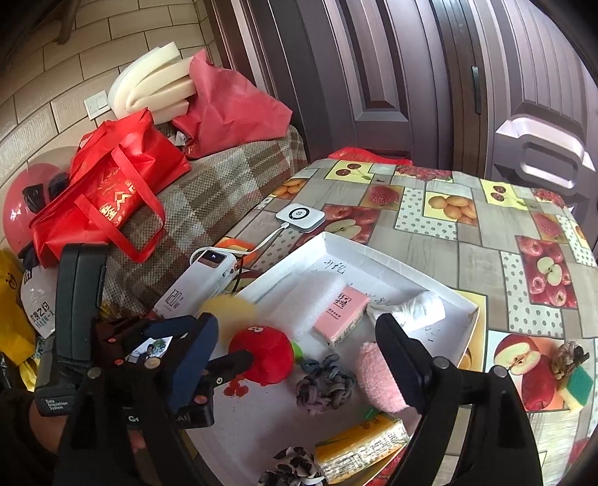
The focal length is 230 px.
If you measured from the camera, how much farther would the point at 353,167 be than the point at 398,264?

Approximately 31.5 centimetres

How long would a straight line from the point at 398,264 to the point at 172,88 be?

Approximately 66.3 centimetres

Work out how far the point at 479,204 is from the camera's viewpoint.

Approximately 37.1 centimetres

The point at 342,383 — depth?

Approximately 19.1 centimetres

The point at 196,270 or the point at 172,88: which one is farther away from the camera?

The point at 172,88

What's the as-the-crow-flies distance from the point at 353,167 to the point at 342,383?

Approximately 54.3 centimetres

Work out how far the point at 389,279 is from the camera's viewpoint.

Approximately 28.9 centimetres

